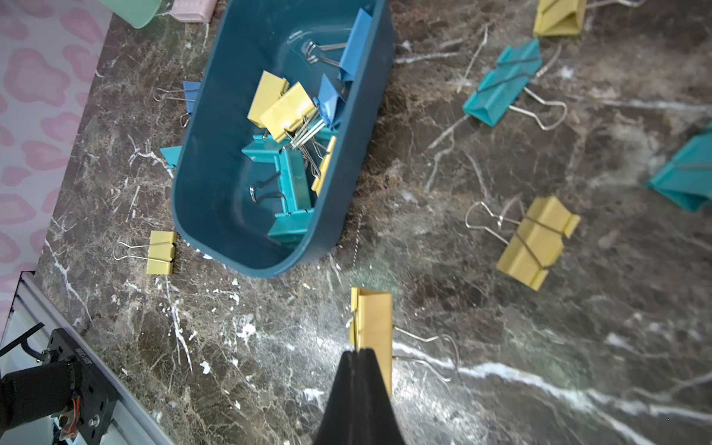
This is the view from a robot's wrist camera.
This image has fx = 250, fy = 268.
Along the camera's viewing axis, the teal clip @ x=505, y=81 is 16.7cm out.
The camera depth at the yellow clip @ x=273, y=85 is 26.3cm.
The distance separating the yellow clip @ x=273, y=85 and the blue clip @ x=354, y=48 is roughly 9.7cm.
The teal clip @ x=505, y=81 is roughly 2.6cm across.
